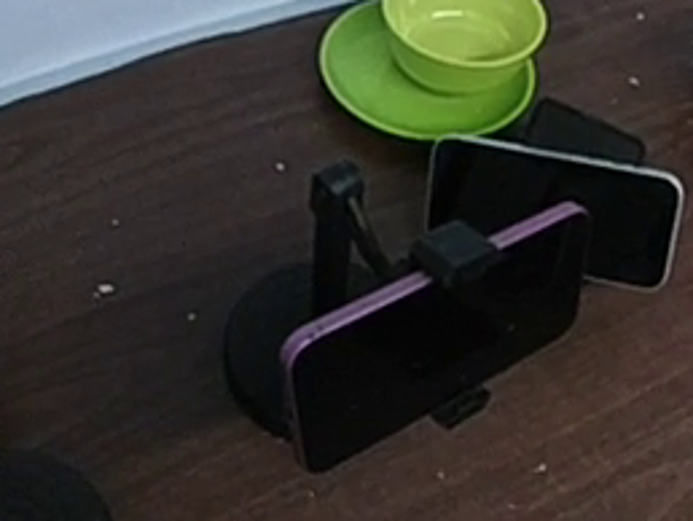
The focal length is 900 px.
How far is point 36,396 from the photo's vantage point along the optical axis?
18.71 inches

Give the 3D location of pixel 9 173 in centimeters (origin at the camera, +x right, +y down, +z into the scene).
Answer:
(-22.1, -5.5, 56.4)

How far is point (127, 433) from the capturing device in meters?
0.467

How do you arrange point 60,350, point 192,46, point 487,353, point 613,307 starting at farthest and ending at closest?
point 192,46
point 613,307
point 60,350
point 487,353

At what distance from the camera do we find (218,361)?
495 millimetres

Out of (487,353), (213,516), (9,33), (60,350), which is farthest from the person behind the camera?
(9,33)

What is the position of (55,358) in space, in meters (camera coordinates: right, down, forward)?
(-0.164, 0.054, 0.490)

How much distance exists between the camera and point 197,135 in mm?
592

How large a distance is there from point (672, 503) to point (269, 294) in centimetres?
24.9

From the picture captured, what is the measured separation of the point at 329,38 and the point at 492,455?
31.7 cm

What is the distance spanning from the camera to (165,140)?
1.929ft

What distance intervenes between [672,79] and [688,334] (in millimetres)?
238

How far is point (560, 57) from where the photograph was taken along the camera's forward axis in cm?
66.4

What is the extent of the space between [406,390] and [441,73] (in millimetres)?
292

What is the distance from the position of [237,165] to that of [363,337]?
0.283 meters

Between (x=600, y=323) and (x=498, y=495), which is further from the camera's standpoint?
(x=600, y=323)

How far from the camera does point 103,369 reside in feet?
1.599

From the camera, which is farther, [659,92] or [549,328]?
[659,92]

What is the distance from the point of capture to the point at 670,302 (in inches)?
21.08

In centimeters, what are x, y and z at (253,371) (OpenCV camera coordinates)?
(-5.0, 5.8, 47.7)

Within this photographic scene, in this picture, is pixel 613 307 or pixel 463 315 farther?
pixel 613 307

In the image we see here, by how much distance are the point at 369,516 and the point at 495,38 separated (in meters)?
0.357

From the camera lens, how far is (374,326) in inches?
12.61
